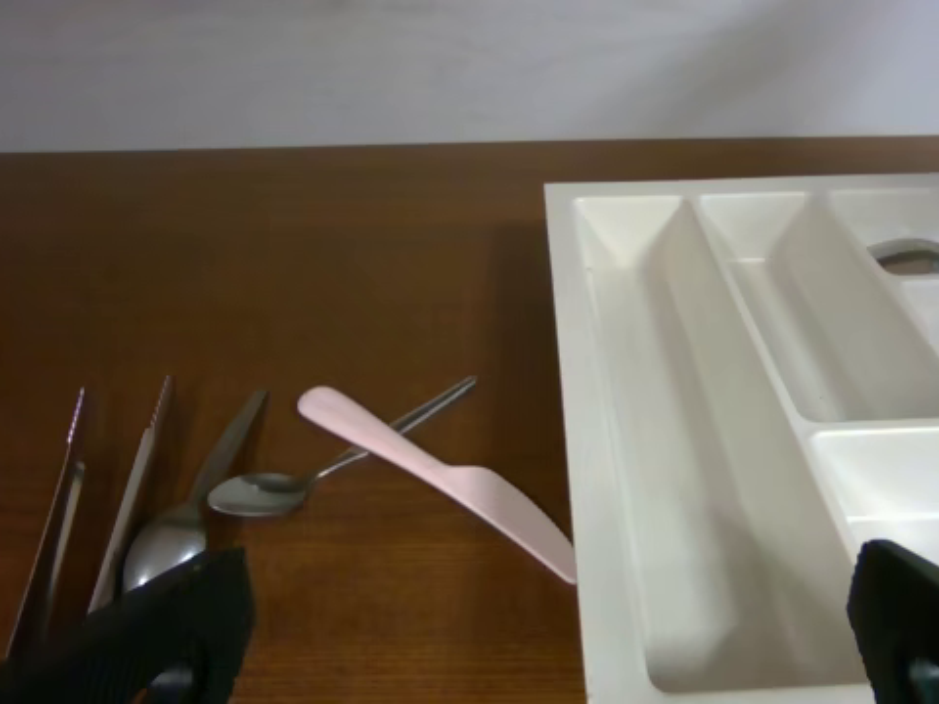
The distance from the fingertips to the metal spoon @ 265,495 is 23 cm.
For the fingertips to be even with the tray @ 785,431, the arm must advance 15 cm.
Measured against the claw, the tray @ 785,431 lies right.
